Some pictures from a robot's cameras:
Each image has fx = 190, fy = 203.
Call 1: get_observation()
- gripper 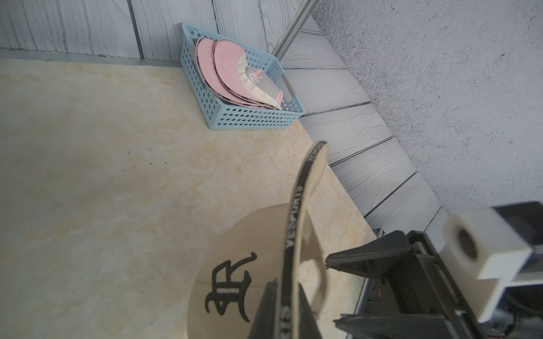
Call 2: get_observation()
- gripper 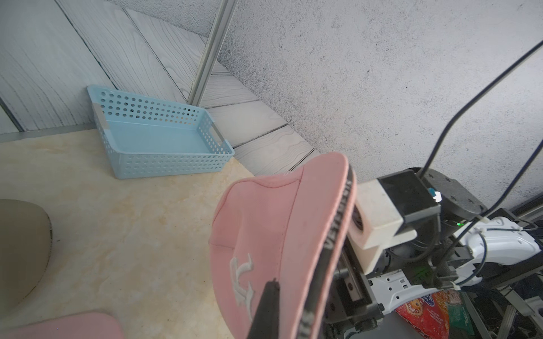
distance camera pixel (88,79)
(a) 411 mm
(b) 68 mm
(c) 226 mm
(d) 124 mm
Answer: a
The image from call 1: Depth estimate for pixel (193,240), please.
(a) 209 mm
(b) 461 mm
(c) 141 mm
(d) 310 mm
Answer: d
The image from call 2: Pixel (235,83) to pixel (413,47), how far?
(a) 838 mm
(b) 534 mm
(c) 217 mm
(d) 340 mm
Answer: b
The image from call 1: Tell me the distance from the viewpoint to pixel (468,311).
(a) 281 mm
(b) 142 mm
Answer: b
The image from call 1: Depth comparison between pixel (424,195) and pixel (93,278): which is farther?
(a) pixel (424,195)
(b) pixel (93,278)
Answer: a
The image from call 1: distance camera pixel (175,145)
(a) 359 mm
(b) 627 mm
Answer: a
